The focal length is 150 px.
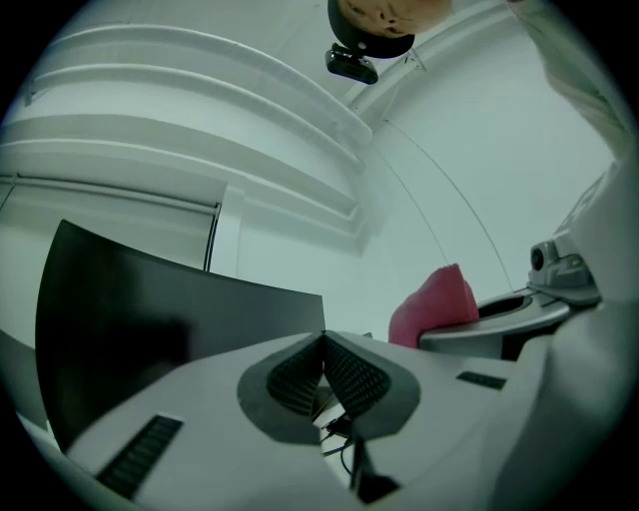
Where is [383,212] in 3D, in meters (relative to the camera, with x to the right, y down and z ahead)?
(0.491, -0.337, 1.094)

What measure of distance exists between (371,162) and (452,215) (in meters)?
0.87

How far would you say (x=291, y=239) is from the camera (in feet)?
2.51

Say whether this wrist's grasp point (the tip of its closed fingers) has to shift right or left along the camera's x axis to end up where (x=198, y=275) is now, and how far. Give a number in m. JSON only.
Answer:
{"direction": "left", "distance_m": 0.183}

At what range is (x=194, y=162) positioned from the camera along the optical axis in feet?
1.74

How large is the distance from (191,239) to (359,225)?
112.3 centimetres

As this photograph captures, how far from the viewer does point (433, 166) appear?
84.0cm

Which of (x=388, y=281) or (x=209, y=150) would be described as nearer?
(x=209, y=150)

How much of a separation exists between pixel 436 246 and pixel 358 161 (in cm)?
72.8

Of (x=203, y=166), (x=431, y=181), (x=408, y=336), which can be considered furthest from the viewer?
(x=431, y=181)

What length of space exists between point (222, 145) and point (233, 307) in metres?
0.85

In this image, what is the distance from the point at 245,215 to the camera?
0.64 metres

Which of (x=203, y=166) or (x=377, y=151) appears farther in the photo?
(x=377, y=151)

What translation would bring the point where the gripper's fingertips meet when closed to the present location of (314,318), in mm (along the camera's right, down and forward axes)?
(-28, 142, 334)

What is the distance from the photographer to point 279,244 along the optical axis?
0.70 meters

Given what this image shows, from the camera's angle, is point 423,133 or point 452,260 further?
point 423,133

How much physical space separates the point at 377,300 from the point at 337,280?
36.5 centimetres

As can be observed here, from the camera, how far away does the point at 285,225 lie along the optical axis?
773 millimetres

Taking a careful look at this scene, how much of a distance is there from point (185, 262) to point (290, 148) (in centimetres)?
93.7

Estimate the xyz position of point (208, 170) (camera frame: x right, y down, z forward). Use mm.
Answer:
(-538, -410, 569)

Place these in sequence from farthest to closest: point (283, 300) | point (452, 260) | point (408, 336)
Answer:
point (452, 260), point (283, 300), point (408, 336)

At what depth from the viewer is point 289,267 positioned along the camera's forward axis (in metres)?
0.69

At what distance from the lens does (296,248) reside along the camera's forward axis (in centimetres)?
76.1

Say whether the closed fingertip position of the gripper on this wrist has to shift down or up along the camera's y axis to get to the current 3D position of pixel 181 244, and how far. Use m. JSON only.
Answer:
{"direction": "up", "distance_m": 0.107}

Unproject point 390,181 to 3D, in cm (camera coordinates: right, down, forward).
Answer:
(56.9, -60.2, 108.3)

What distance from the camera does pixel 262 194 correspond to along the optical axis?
2.464 feet

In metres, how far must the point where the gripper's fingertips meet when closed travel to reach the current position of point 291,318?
0.27
